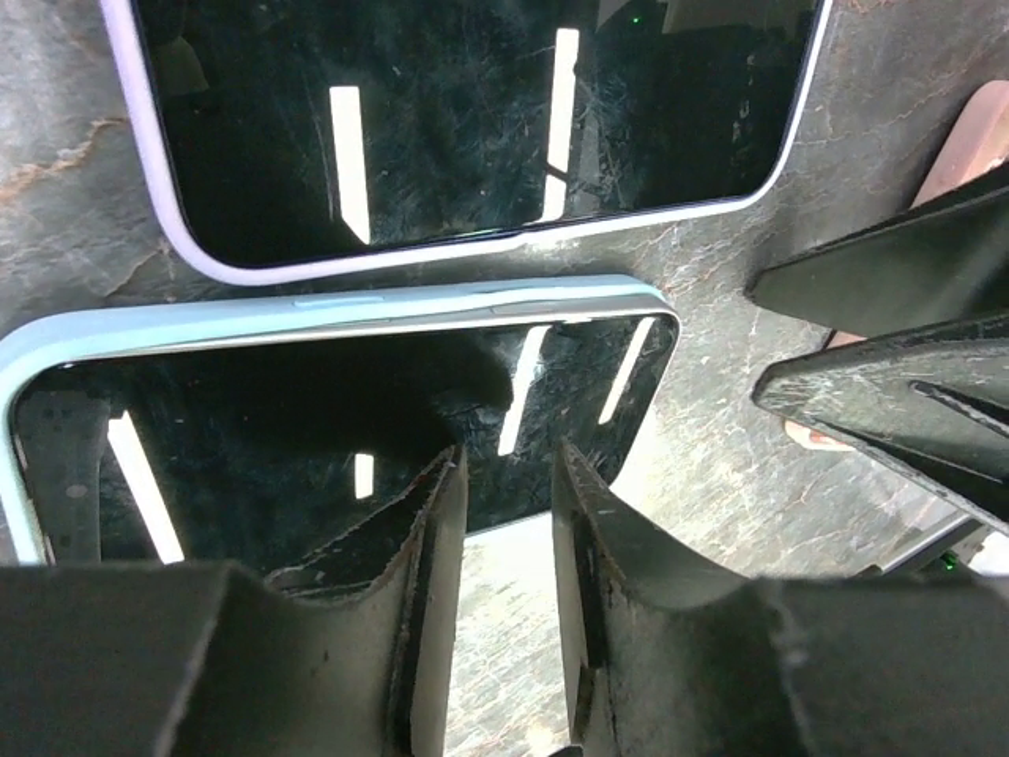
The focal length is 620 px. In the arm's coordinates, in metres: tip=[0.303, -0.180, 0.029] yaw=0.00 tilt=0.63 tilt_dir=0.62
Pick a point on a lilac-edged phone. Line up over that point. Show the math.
Lilac-edged phone: at (472, 109)
Spot straight below the gripper: (486, 437)
Offset right in the picture: about -0.003 m
Offset up in the picture: about 0.077 m
Picture right, in the arm's axes = (cos(yaw), sin(yaw)) = (cos(0.00), sin(0.00)) = (1.000, 0.000)
Picture up, in the arm's axes = (-sin(yaw), cos(yaw)) = (0.000, 1.000)
Move = offset right * picture right + offset up * picture up = -0.003 * (1.000, 0.000) + 0.077 * (0.000, 1.000) = (-0.003, 0.077) m
New position = tip + move = (0.303, -0.180) + (-0.003, 0.077) = (0.300, -0.103) m
Length of the move = sqrt((-0.003)^2 + 0.077^2) = 0.077 m
Already lined up (within 0.02 m)? 0.077 >= 0.02, so no
